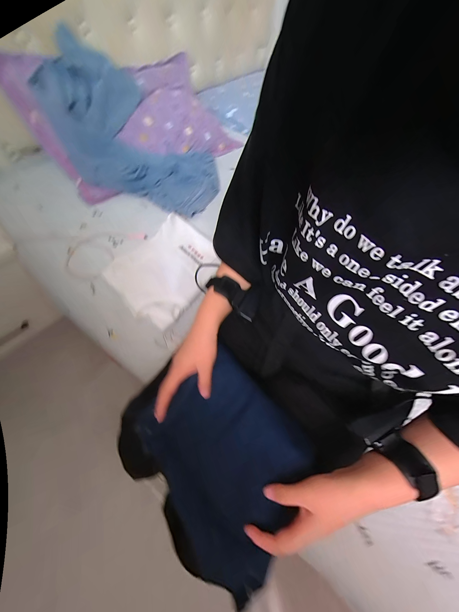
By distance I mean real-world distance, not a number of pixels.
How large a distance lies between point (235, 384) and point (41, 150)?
0.95 m

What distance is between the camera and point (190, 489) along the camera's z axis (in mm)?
313

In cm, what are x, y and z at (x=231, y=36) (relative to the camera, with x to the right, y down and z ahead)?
(0.8, -111.9, 86.2)

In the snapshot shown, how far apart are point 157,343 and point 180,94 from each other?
930 millimetres

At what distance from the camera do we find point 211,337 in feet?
1.13

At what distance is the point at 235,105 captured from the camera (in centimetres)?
95.3

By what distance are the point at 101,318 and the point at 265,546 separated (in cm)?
53.2

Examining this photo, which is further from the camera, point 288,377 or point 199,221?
point 199,221

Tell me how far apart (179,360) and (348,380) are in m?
0.28

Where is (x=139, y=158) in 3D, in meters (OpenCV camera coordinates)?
(-0.298, -0.492, 0.691)

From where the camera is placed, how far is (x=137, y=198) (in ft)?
2.36

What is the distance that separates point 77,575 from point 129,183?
155.6cm

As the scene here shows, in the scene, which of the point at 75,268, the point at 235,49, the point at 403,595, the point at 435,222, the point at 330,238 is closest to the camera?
the point at 435,222

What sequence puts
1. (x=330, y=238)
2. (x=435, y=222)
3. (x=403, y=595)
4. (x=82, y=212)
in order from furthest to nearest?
1. (x=82, y=212)
2. (x=403, y=595)
3. (x=330, y=238)
4. (x=435, y=222)

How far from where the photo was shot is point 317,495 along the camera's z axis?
255mm

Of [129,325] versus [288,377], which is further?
[129,325]

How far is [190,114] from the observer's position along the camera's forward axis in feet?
2.58

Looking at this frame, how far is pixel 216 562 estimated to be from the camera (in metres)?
0.26

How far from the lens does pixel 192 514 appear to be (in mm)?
300

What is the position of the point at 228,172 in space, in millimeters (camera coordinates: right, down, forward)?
(-2, -521, 812)

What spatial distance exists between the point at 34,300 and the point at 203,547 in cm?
91.0

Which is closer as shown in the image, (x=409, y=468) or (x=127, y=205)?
(x=409, y=468)

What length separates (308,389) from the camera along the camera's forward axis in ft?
1.20
